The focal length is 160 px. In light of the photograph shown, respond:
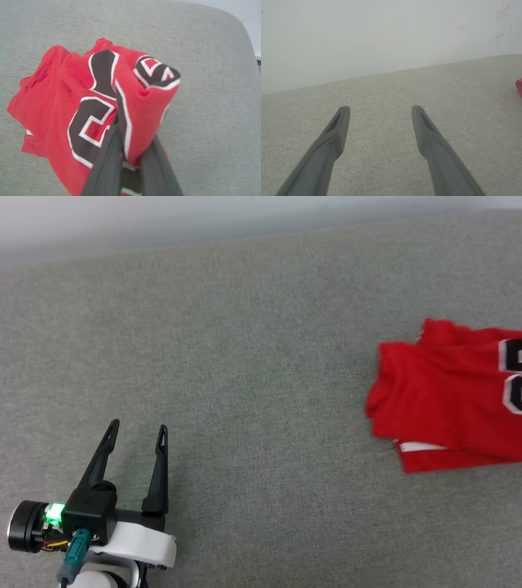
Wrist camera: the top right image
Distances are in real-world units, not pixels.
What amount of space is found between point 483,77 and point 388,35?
320mm

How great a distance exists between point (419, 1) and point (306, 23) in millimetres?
356

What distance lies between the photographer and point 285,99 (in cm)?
31.6

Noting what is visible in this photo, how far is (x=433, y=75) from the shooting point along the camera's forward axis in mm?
386

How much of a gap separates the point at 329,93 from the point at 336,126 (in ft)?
0.86

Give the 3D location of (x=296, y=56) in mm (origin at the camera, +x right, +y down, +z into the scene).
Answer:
(-291, -129, 469)

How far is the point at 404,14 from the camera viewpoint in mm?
510

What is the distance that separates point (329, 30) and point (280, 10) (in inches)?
5.21

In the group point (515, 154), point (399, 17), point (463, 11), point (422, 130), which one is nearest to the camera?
point (422, 130)

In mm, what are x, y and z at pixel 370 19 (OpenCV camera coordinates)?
(-65, -245, 486)

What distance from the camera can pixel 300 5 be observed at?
16.16 inches

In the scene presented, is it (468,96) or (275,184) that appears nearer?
(275,184)

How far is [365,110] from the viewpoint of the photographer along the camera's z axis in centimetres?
26.6

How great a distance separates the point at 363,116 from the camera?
25.3 cm

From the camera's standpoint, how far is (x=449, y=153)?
0.07 metres

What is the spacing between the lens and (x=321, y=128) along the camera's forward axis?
0.760 ft

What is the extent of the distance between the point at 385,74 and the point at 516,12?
66.7 centimetres

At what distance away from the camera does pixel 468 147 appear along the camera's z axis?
7.87 inches

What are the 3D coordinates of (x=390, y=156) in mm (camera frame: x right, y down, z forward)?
(-1, 71, 189)

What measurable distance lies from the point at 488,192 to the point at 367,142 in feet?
0.47

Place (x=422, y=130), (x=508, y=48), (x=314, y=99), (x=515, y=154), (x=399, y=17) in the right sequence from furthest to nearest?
(x=508, y=48)
(x=399, y=17)
(x=314, y=99)
(x=515, y=154)
(x=422, y=130)

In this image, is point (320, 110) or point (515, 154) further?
point (320, 110)

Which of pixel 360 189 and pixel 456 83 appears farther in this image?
pixel 456 83
